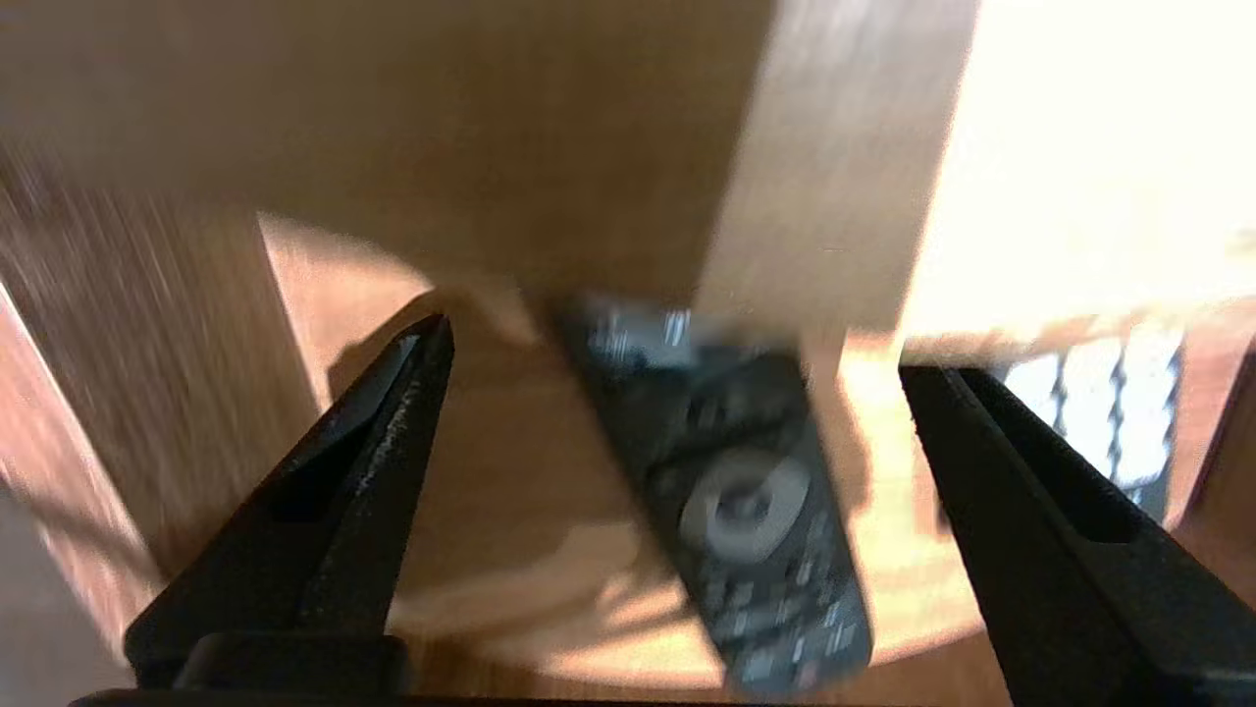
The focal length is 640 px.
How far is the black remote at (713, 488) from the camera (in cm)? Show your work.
Physical size ≈ 4.6 cm
Opposite edges: (648, 519), (819, 438)
Size in pixels = √((819 − 648)² + (519 − 438)²) = 189 px
Depth = focal length × physical size ÷ size in pixels = 640 × 4.6 ÷ 189 = 15.6 cm
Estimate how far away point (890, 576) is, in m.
0.198
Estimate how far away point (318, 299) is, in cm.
14.4
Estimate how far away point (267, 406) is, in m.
0.134
